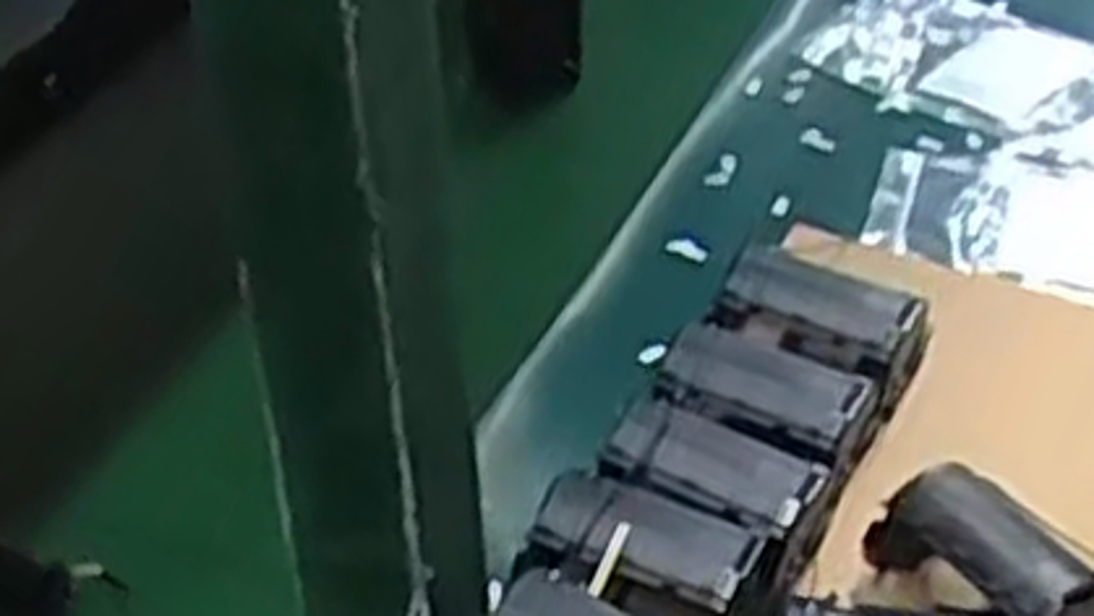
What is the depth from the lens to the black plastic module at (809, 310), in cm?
59.9
